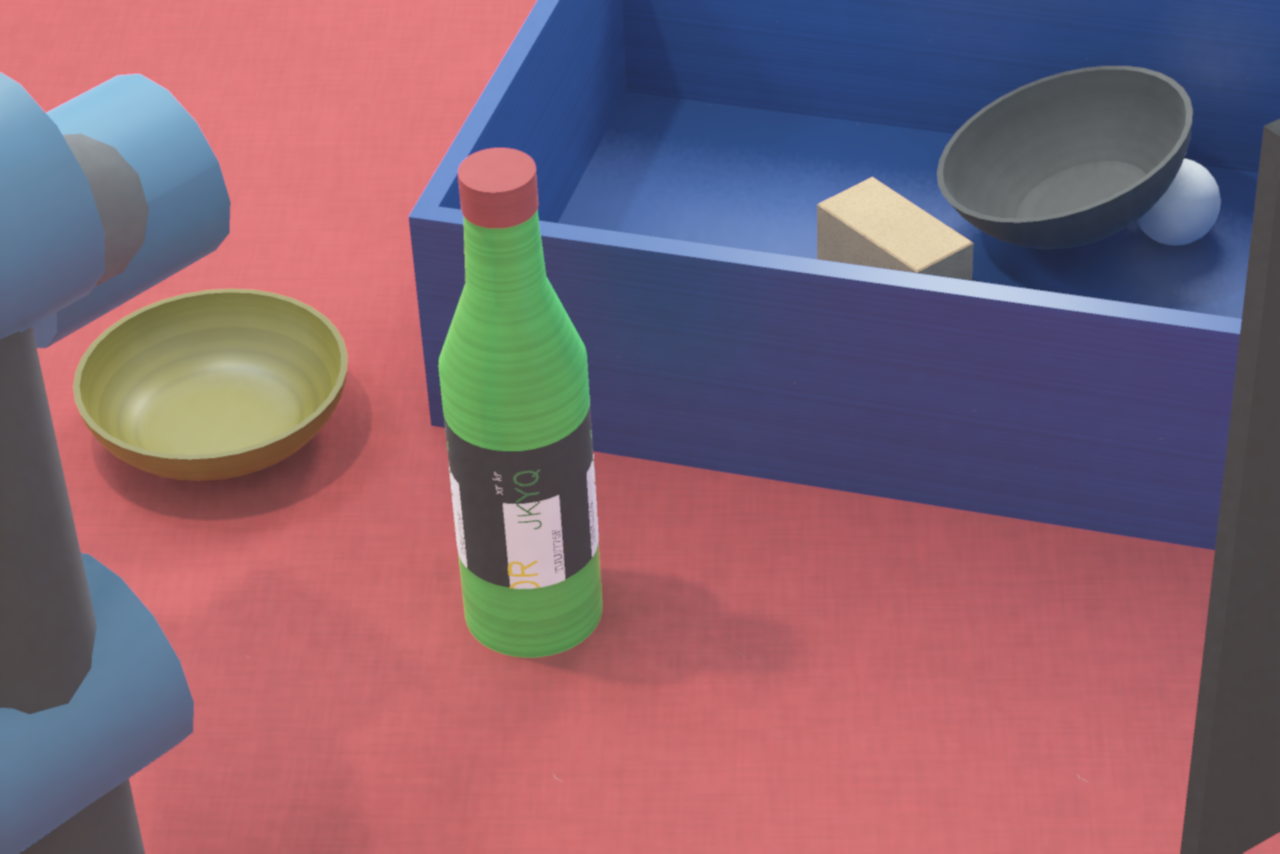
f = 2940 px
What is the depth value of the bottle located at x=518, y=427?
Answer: 117 cm
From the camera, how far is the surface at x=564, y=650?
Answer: 125 cm
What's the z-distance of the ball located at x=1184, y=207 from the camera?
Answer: 143 cm
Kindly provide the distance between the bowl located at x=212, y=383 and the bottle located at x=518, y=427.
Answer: 28 cm
